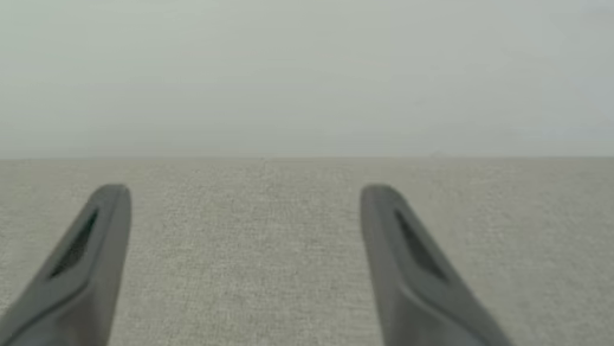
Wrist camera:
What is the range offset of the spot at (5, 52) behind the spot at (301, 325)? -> Something like 0.312m.
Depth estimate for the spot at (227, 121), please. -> Approximately 0.655m.
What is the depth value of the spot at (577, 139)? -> About 0.651m.
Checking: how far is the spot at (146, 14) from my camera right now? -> About 0.596m.
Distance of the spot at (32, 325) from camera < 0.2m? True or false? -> true
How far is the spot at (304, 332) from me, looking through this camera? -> Depth: 0.309m.
